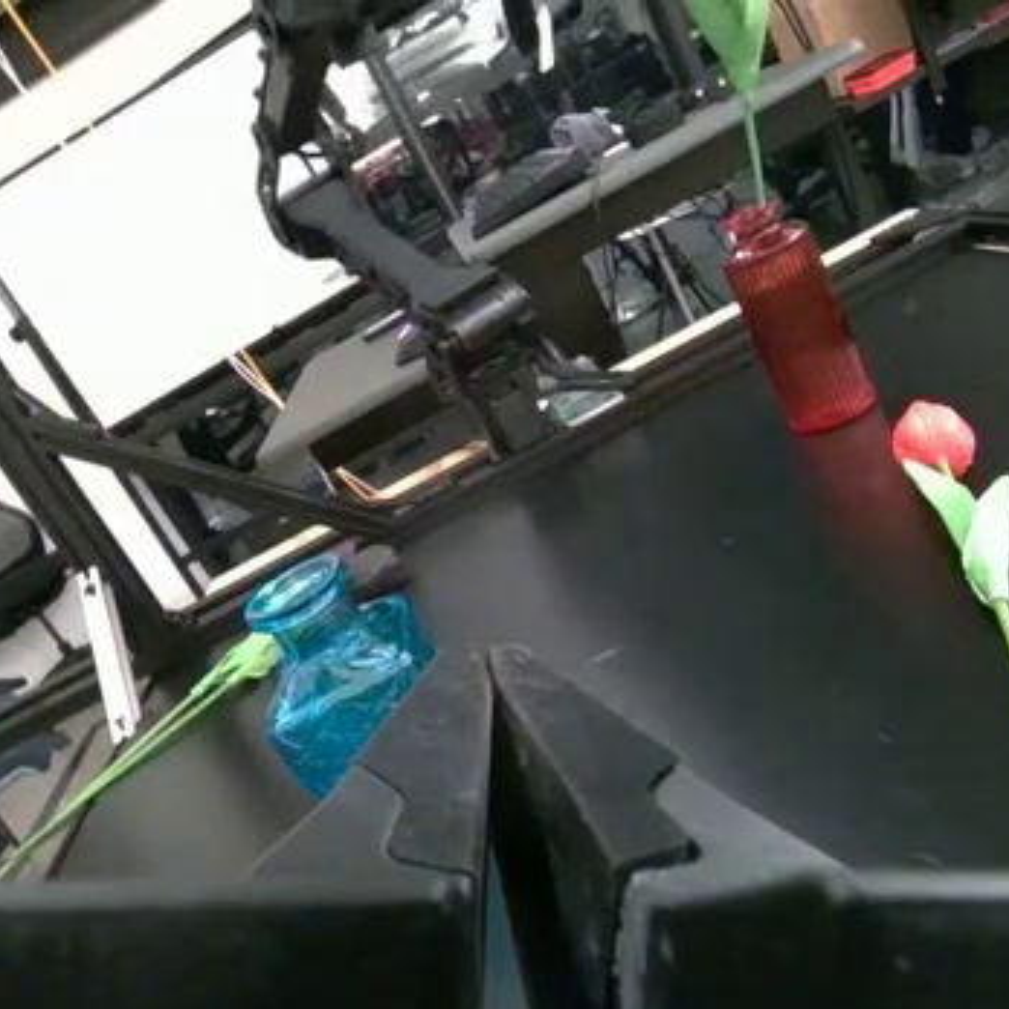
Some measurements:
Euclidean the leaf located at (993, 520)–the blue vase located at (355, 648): 0.266 metres.
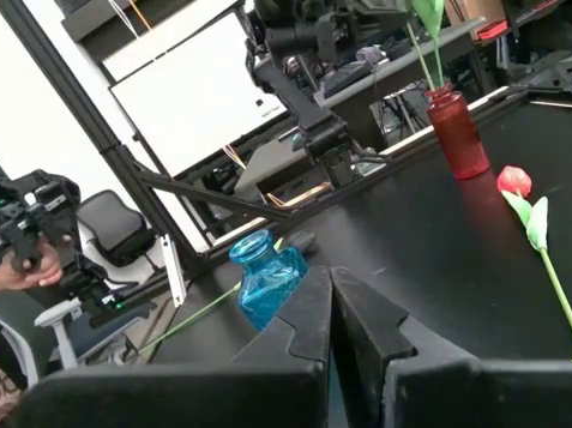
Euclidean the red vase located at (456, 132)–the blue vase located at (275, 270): 0.338 metres.
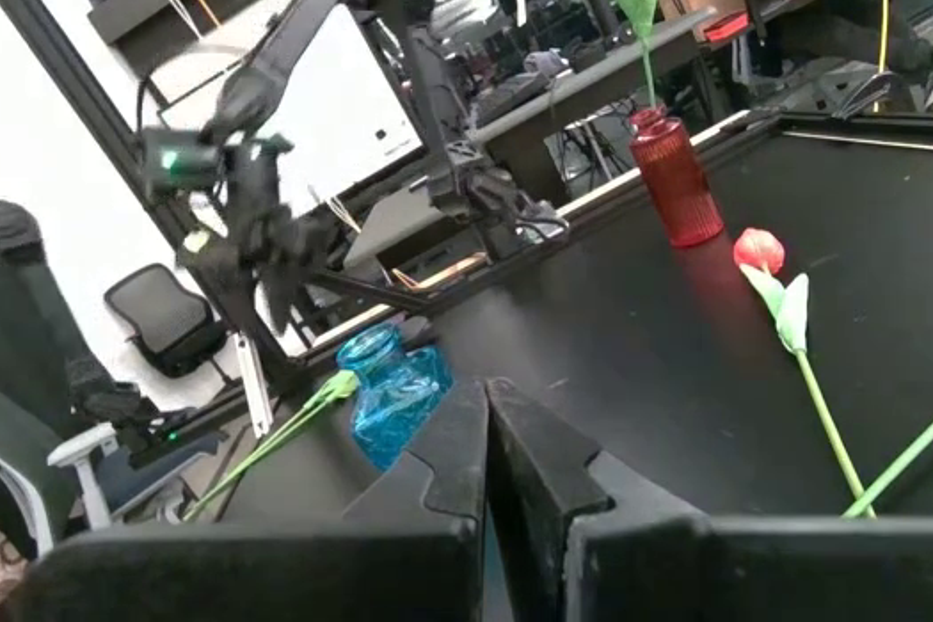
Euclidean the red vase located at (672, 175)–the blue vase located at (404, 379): 0.336 metres.
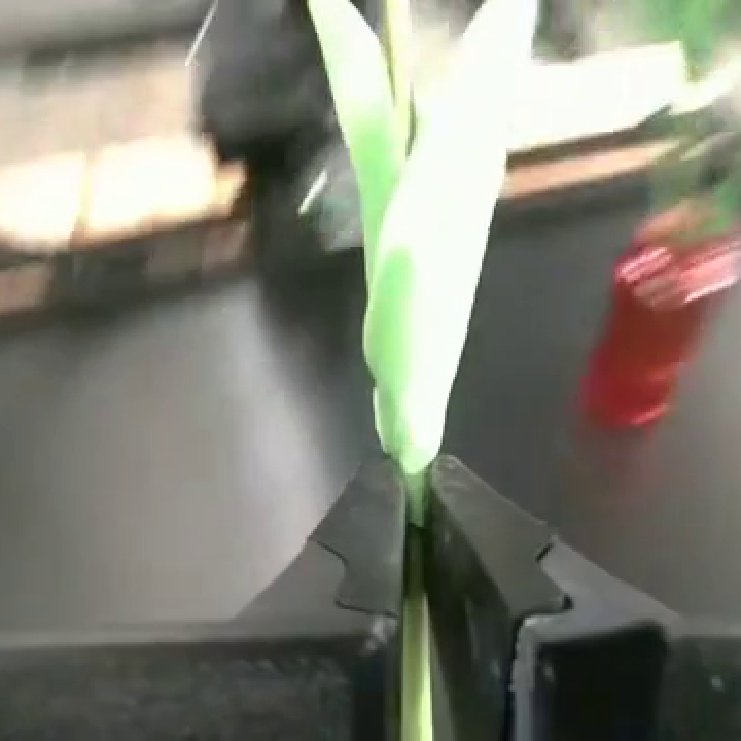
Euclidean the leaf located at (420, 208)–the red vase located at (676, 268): 0.259 metres.
